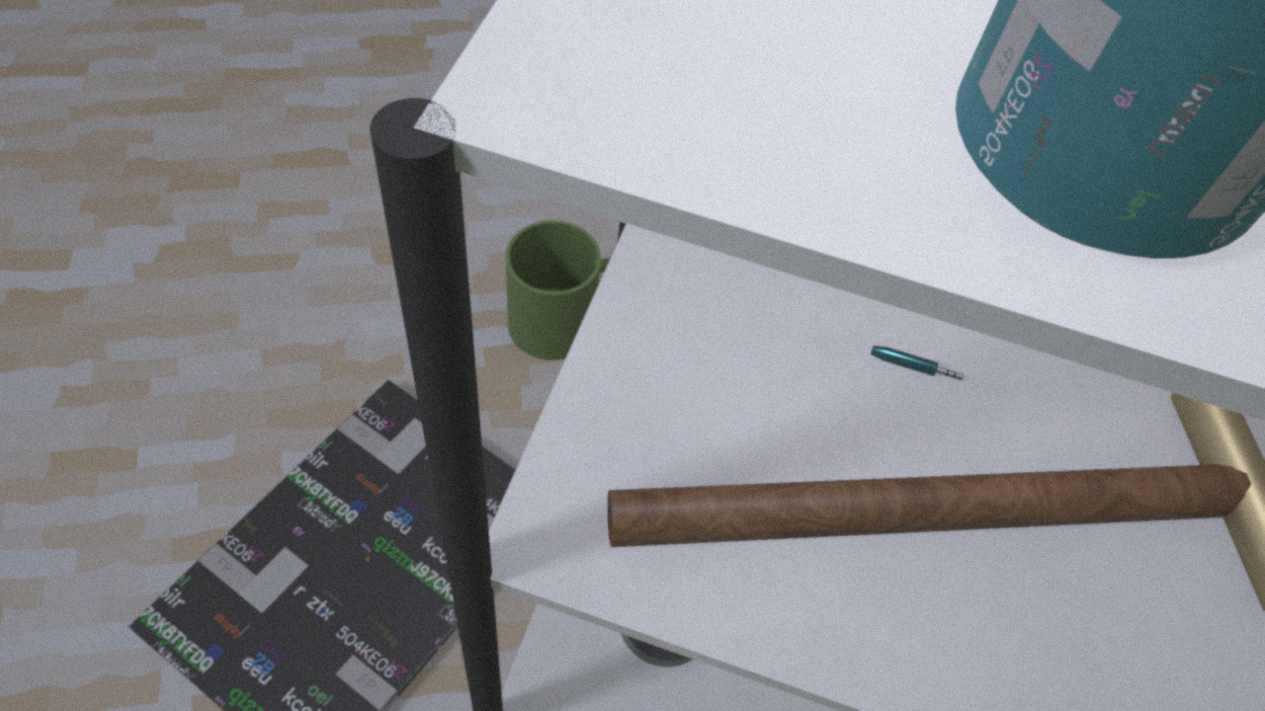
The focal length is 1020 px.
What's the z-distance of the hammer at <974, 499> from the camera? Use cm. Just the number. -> 45.2
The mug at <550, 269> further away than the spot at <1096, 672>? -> Yes
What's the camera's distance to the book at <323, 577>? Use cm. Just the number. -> 69.5
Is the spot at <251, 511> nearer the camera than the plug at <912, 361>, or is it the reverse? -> plug at <912, 361>
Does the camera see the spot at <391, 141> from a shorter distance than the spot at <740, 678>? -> Yes
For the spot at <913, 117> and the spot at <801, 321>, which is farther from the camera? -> spot at <801, 321>
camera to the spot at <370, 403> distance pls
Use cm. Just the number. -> 77.3
